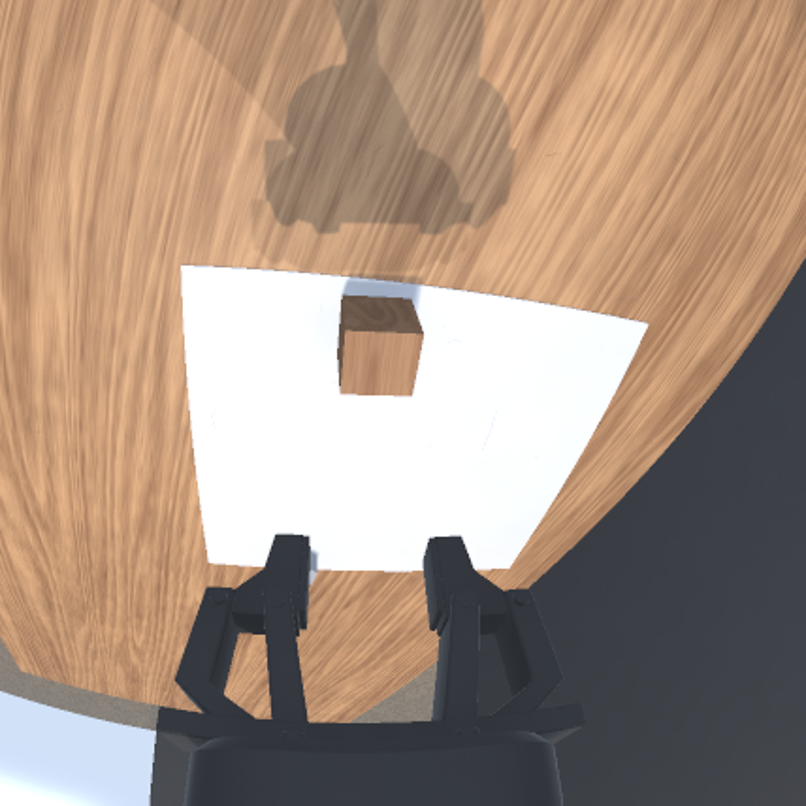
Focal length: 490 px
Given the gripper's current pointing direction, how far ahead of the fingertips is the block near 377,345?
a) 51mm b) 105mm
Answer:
b) 105mm
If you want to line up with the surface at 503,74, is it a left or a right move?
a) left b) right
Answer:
b) right
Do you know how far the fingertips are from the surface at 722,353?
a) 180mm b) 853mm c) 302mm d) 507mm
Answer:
c) 302mm
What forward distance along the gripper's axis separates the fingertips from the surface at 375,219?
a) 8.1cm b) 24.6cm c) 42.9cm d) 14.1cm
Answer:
d) 14.1cm
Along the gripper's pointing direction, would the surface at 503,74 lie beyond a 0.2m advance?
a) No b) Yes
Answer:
a) No
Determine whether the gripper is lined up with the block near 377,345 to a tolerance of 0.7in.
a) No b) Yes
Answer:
b) Yes
